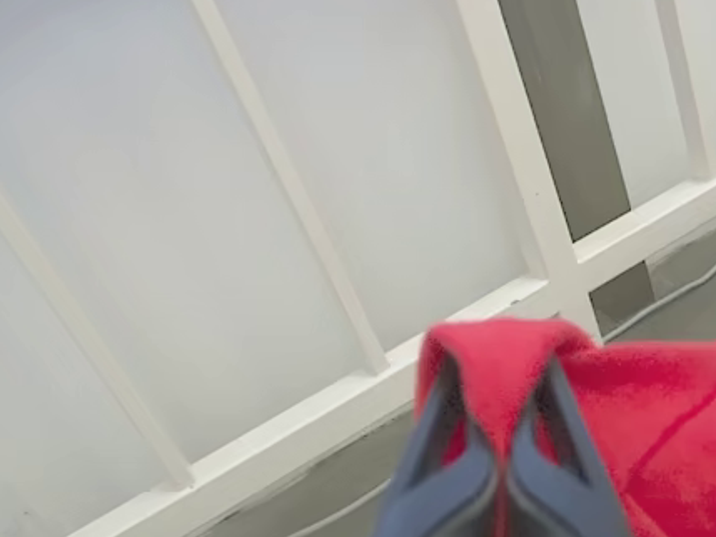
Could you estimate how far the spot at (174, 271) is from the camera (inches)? 36.3
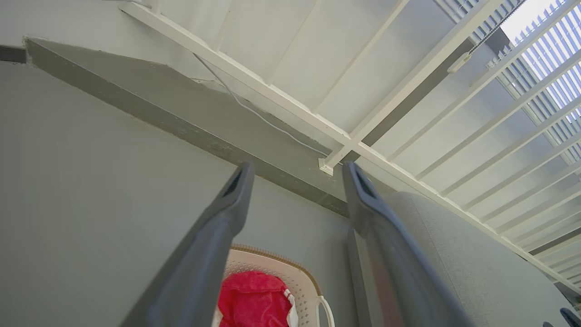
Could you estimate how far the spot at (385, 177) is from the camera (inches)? 48.9
